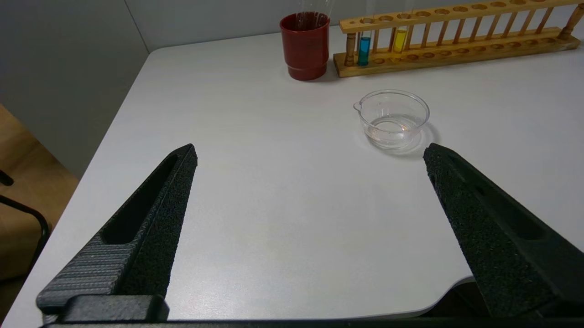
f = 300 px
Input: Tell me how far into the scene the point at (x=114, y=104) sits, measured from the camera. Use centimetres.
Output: 80.2
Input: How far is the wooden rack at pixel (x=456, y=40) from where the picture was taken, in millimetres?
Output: 505
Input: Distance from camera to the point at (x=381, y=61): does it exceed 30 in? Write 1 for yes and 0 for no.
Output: 0
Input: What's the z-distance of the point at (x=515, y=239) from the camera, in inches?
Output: 2.9
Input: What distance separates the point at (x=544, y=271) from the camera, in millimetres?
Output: 65
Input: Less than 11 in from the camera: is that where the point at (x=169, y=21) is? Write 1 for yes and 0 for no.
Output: 0
